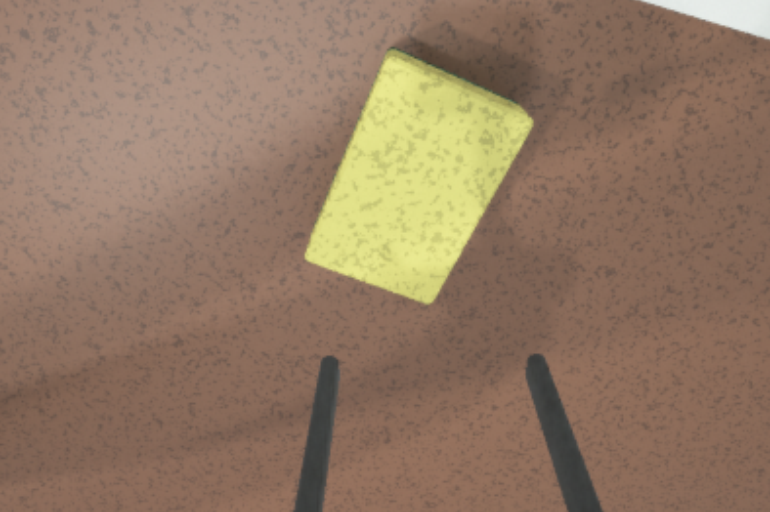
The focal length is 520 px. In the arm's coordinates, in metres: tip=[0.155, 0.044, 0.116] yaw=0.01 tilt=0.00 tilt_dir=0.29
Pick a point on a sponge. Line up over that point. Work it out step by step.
Sponge: at (415, 176)
Spot straight below the gripper: (417, 206)
Gap right in the picture ≈ -0.001 m
Gap up in the picture ≈ 0.015 m
Picture right, in the arm's axes = (cos(yaw), sin(yaw)) = (cos(0.01), sin(0.01)) = (1.000, 0.010)
Picture up, in the arm's axes = (-sin(yaw), cos(yaw)) = (-0.010, 1.000)
Move = gap right × picture right + gap up × picture up = -0.001 × (1.000, 0.010) + 0.015 × (-0.010, 1.000) = (-0.001, 0.015) m
Goal = tip + move = (0.155, 0.044) + (-0.001, 0.015) = (0.154, 0.059) m
Distance to move = √((-0.001)² + 0.015²) = 0.015 m
Already lined up (within 0.02 m)? 0.015 < 0.02, so yes
